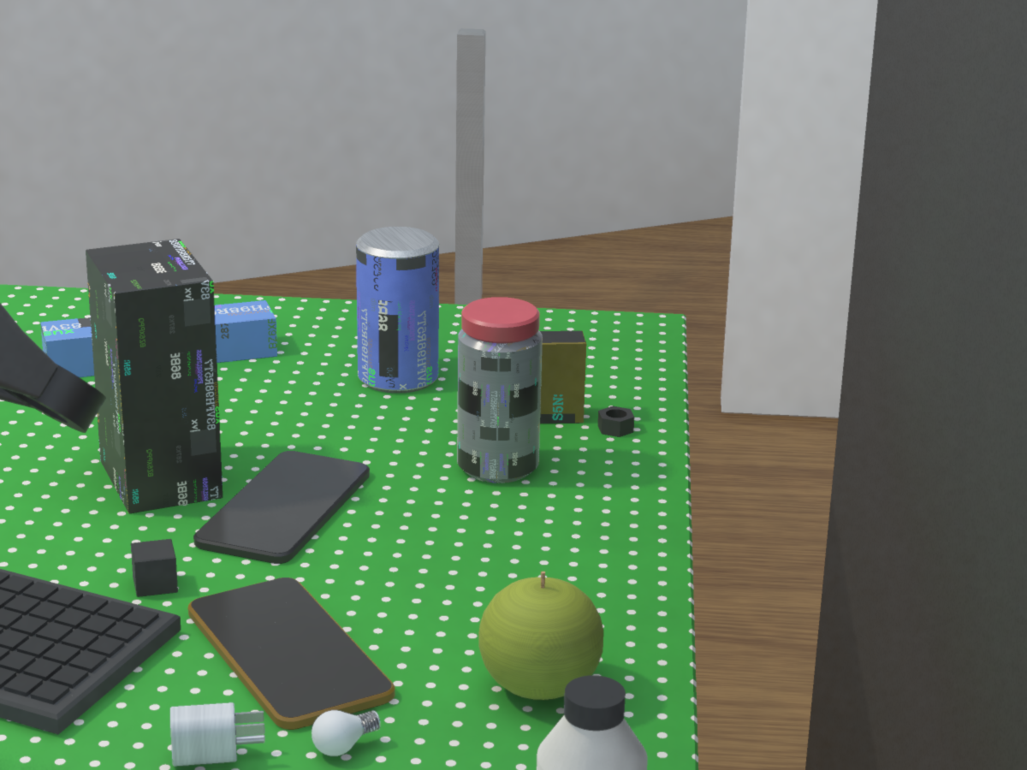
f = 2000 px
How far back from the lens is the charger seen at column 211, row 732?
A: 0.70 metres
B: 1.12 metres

B: 1.12 metres

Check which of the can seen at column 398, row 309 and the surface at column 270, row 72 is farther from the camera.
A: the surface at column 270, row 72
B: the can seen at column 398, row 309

A: the surface at column 270, row 72

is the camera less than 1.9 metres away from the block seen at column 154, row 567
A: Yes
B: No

A: Yes

